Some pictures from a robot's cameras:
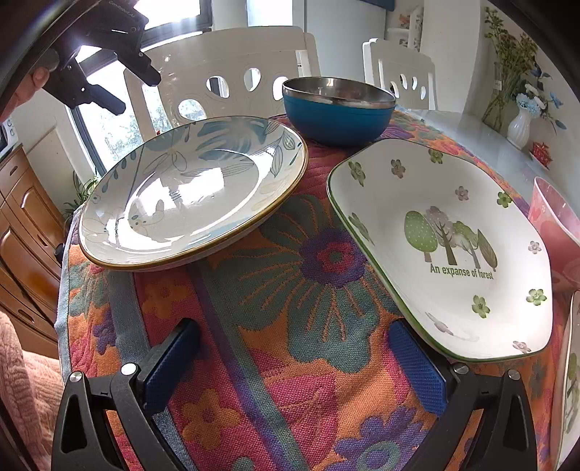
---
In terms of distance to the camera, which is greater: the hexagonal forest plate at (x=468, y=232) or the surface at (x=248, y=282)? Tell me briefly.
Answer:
The hexagonal forest plate at (x=468, y=232) is the more distant one.
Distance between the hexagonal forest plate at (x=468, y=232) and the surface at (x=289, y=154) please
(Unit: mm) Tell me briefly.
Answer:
About 172mm apart.
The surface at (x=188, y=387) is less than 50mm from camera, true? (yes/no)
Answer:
No
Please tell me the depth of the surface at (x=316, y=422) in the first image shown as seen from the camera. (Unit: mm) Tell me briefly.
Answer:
The surface at (x=316, y=422) in the first image shown sits about 85mm away.
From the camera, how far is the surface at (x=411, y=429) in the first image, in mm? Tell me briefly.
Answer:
The camera is 77mm from the surface at (x=411, y=429) in the first image.
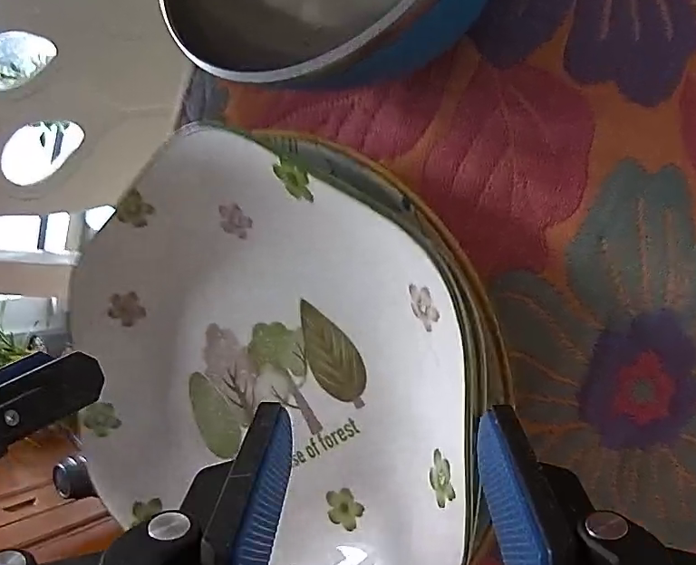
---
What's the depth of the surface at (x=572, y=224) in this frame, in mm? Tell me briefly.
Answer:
Its depth is about 163mm.
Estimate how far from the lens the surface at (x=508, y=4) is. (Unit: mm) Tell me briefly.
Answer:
Estimated at 166mm.
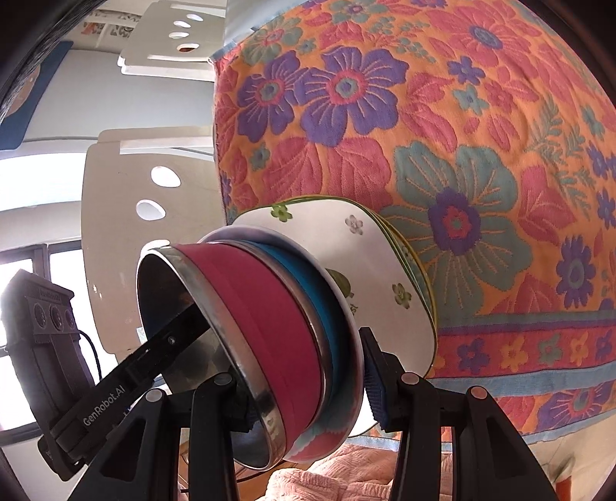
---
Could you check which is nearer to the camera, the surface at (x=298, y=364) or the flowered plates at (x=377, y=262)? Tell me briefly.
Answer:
the surface at (x=298, y=364)
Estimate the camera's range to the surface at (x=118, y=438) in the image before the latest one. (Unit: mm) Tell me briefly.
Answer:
The surface at (x=118, y=438) in the image before the latest one sits about 216mm away.
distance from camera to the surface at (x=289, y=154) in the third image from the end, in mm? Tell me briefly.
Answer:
The surface at (x=289, y=154) in the third image from the end sits about 168mm away.
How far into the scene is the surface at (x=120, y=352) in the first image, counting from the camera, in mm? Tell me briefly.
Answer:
103mm.
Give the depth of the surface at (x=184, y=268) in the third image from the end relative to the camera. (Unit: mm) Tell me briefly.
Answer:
139mm or so.
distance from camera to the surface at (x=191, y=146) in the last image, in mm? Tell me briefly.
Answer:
About 332mm from the camera.
